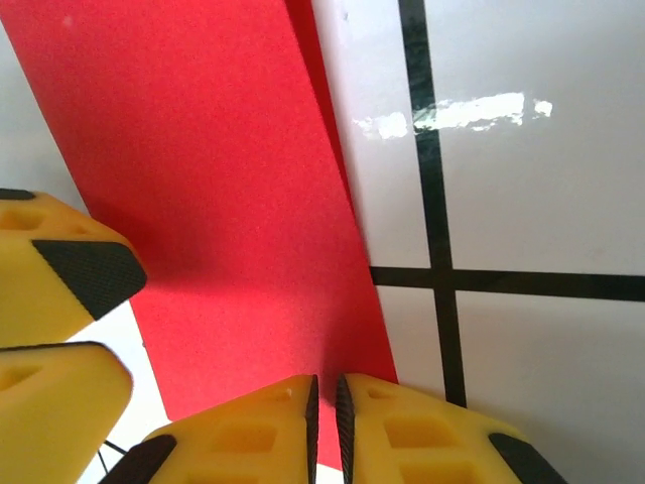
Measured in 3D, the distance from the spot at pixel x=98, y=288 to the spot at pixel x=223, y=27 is 73 millimeters.
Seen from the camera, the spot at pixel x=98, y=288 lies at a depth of 105 millimeters.
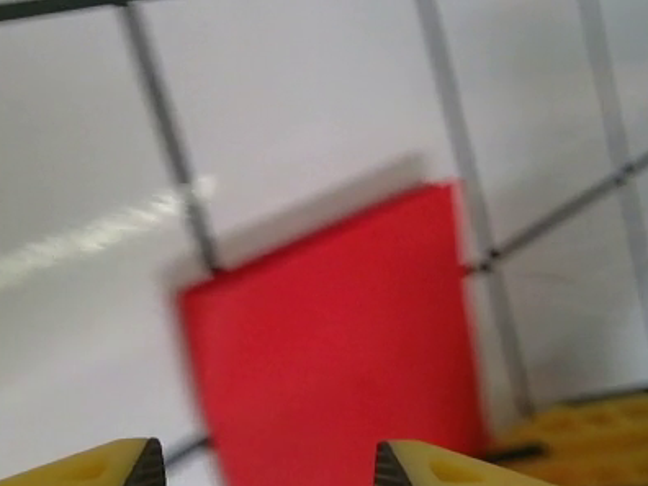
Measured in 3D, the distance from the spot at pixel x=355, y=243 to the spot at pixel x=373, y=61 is 52 millimeters.
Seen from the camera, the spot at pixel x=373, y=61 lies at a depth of 185 millimeters.
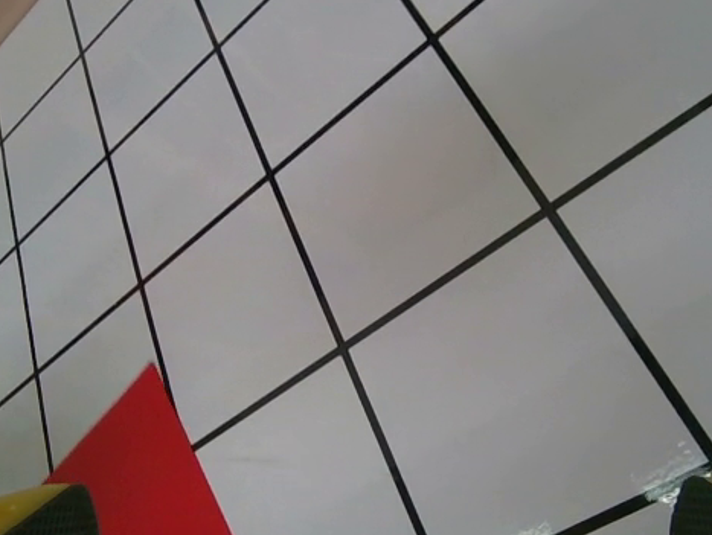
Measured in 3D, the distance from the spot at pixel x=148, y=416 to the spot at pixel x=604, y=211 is 236 millimeters.
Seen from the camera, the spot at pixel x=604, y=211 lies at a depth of 209 millimeters.
